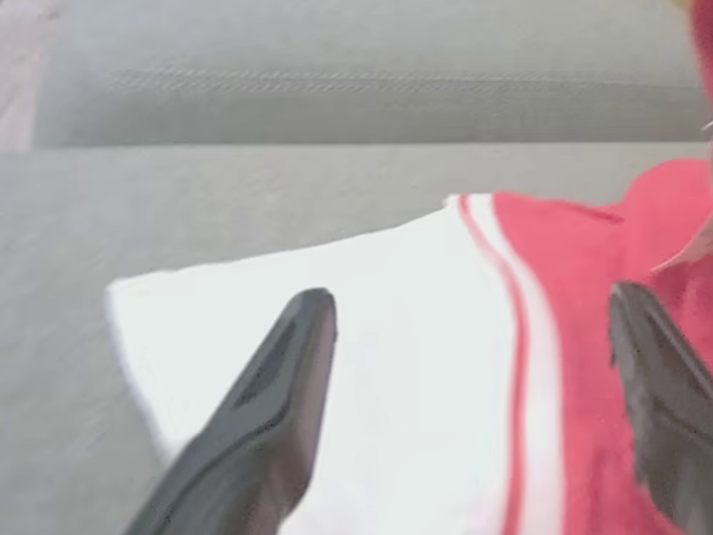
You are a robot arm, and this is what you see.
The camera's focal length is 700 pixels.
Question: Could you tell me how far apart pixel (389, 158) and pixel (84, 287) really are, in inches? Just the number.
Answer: 5.5

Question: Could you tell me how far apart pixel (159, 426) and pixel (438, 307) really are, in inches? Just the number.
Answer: 3.3

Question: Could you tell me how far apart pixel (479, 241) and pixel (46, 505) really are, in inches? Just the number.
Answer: 5.6

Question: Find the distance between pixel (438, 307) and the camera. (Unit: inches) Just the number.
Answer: 8.4

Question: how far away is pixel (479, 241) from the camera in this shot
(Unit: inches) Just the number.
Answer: 9.1

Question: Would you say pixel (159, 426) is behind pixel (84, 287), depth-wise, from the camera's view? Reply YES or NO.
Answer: NO

